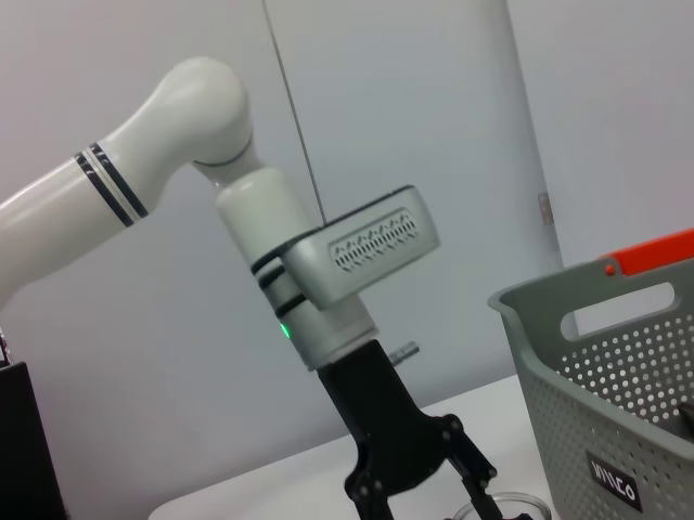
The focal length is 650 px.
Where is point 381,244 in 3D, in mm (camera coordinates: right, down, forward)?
(18, -12, 440)

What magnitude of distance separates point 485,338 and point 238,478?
0.372 m

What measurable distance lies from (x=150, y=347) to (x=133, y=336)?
2.4cm

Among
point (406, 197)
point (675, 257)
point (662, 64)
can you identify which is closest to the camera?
point (406, 197)

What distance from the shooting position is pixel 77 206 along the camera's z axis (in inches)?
17.75

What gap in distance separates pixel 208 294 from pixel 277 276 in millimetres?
382

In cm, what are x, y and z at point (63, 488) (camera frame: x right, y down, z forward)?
(-35.5, 27.7, 81.0)

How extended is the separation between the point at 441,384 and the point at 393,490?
454 mm

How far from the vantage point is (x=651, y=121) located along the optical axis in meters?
0.781

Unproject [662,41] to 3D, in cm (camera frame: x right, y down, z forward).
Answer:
(34.8, -24.9, 74.9)

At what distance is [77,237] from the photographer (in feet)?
1.506

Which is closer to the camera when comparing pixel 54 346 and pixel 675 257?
pixel 675 257

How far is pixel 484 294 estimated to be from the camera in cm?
89.7

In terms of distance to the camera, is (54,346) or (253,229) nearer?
(253,229)

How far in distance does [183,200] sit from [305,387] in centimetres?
28.5

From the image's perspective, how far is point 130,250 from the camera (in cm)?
79.5

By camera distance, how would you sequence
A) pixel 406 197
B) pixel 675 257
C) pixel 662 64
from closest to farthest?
pixel 406 197 → pixel 675 257 → pixel 662 64

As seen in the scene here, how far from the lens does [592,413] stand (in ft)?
1.301

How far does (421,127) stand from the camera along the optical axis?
33.33 inches

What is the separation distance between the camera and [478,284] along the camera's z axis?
0.894m

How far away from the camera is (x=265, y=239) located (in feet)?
1.526

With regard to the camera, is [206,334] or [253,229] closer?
[253,229]

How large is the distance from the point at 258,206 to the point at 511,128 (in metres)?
0.500
